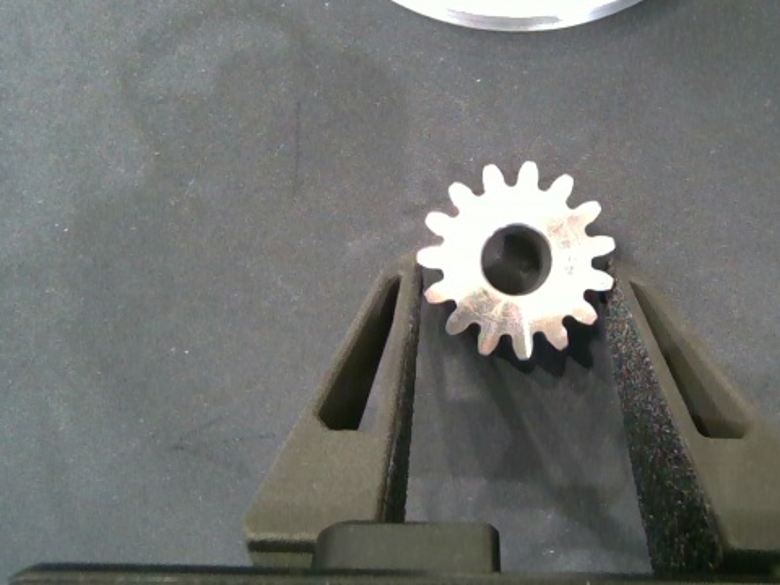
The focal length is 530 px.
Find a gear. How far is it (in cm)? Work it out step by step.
Pixel: (519, 210)
Edges: (490, 164), (537, 332)
Span in pixels = sqrt((537 - 490)^2 + (332 - 164)^2) = 174 px
Real span: about 3.9 cm
Distance = focal length * real span / span in pixels = 530 * 3.9 / 174 = 11.9 cm
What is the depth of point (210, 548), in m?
0.141
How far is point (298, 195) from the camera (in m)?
0.138
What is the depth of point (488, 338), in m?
0.116
